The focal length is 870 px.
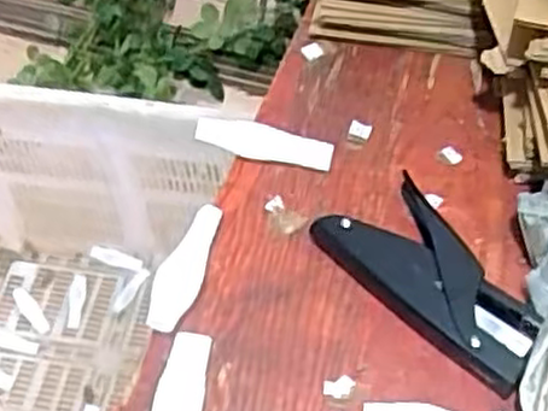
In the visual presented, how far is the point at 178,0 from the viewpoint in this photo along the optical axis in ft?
6.336

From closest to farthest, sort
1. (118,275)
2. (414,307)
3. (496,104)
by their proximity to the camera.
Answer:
1. (414,307)
2. (496,104)
3. (118,275)

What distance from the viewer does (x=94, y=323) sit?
1.444 metres

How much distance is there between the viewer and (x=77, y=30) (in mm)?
1863

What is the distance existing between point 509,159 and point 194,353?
23.8cm

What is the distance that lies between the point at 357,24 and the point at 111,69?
3.969ft

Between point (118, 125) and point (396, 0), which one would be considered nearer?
point (396, 0)

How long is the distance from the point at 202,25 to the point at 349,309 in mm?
1342

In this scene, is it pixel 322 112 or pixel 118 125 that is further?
pixel 118 125

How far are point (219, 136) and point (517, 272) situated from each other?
8.53 inches

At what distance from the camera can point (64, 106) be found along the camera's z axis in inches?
49.90

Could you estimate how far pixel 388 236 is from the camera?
0.536m

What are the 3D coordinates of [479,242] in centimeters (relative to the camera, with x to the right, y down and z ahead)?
(13.3, 2.4, 55.1)

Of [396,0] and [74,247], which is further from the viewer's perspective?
[74,247]

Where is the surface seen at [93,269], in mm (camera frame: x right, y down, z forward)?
(-308, 109, 1513)

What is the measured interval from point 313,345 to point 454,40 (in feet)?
0.878

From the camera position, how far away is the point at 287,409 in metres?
0.495

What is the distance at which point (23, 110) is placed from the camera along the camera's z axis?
1286mm

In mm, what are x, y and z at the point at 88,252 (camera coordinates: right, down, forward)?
(-318, 81, 1523)

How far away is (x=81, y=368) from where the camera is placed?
1392mm

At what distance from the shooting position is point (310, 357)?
1.683ft

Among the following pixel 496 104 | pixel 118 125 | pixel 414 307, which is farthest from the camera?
pixel 118 125

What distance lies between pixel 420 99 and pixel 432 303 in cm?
17.9
